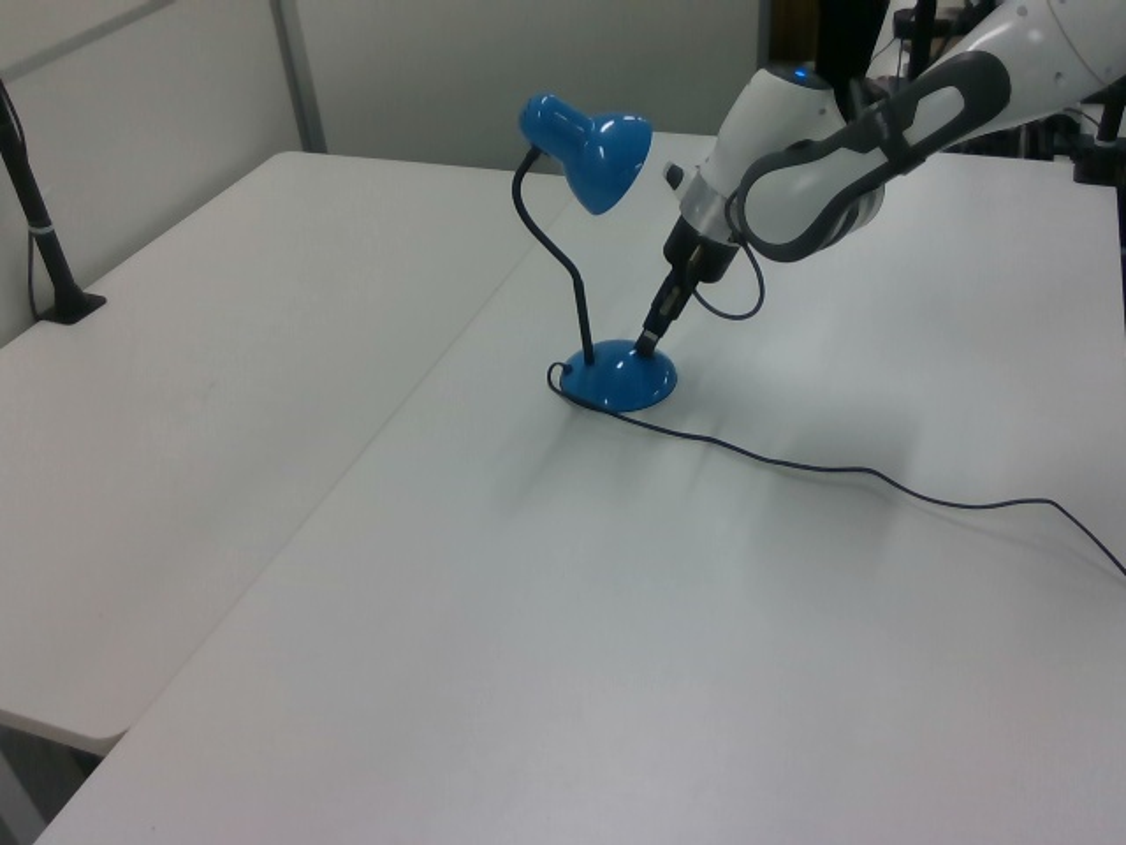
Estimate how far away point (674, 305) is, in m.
1.186
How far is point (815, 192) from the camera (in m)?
0.956
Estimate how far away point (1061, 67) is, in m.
0.873
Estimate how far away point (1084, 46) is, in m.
0.858
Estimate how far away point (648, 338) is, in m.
1.239
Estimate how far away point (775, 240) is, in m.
0.986
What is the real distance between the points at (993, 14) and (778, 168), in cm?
21.3
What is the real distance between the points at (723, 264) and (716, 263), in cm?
1.0
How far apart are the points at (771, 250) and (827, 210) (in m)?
0.066
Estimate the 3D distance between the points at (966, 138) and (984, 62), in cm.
6.3
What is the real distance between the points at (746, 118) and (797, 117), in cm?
5.0
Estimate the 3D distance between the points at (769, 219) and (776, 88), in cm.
14.7
